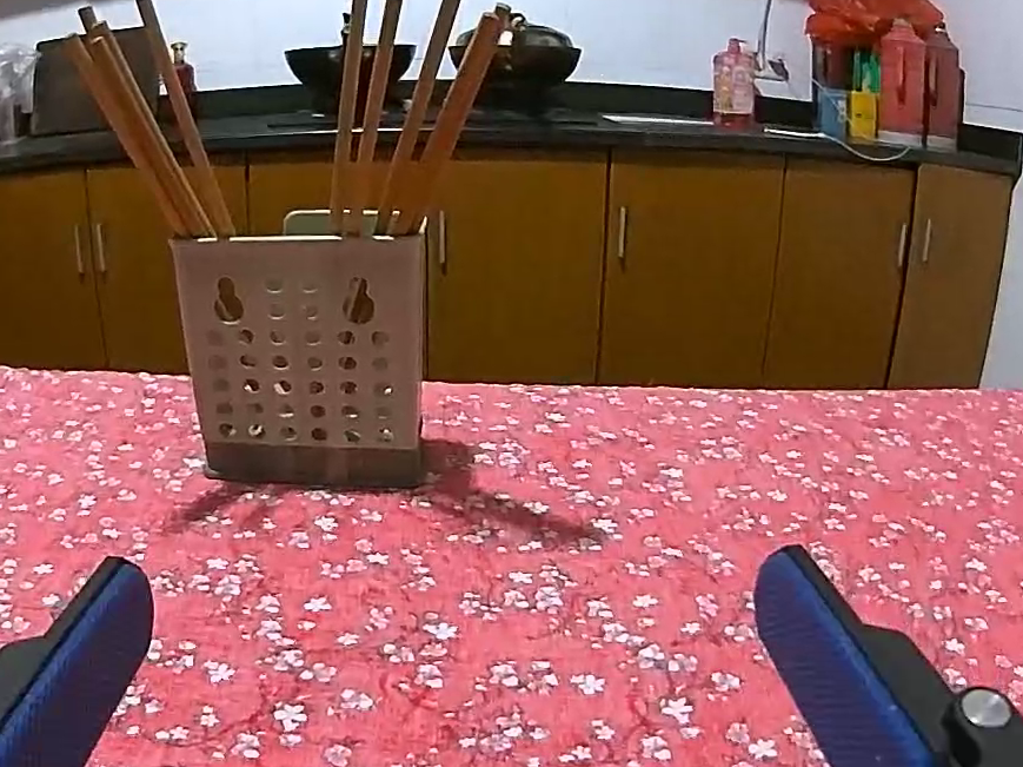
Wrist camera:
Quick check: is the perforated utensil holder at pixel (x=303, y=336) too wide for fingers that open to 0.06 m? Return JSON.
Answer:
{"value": true}
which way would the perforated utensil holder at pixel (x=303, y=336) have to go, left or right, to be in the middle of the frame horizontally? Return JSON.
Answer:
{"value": "right"}
